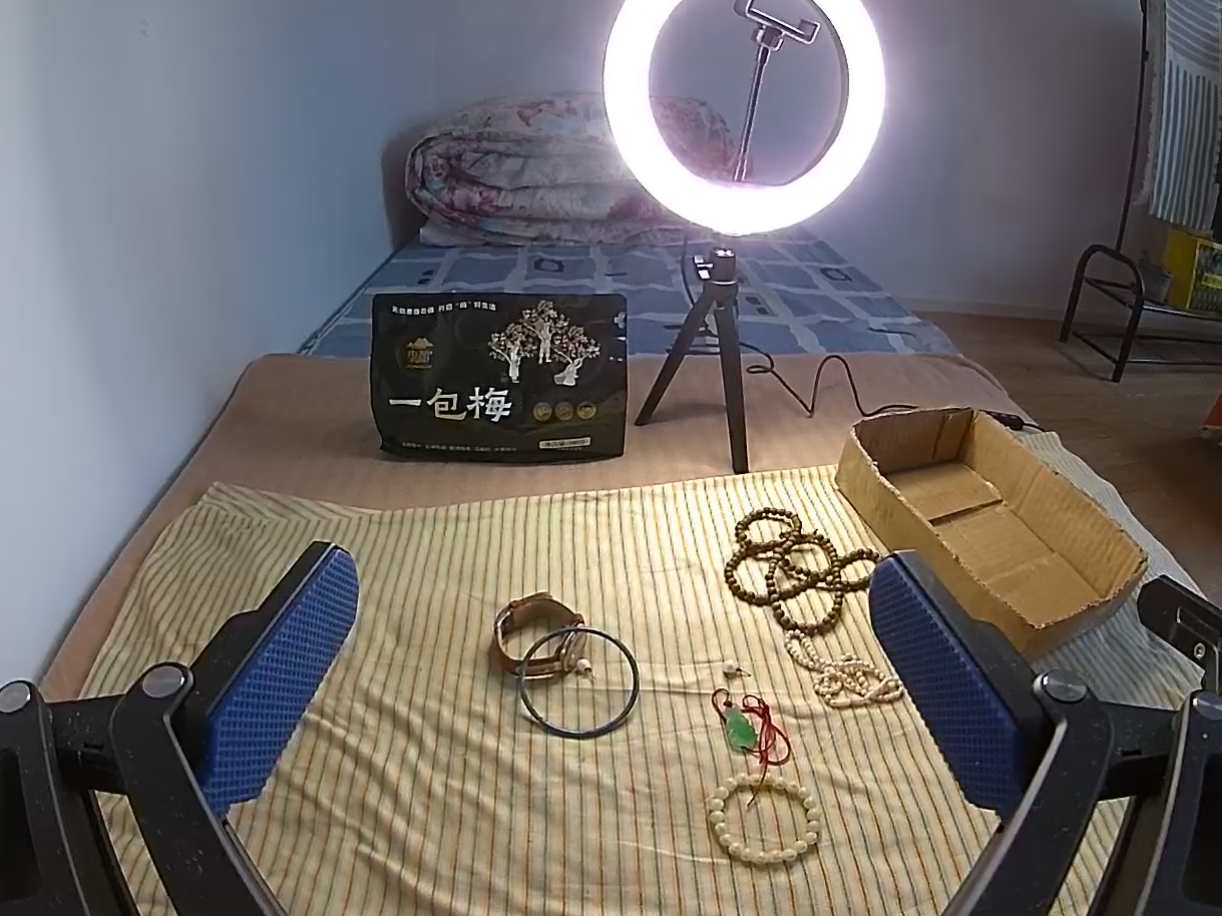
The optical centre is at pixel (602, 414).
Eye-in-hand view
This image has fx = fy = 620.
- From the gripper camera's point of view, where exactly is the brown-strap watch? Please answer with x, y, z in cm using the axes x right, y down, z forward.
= [-4.8, 15.6, 39.3]
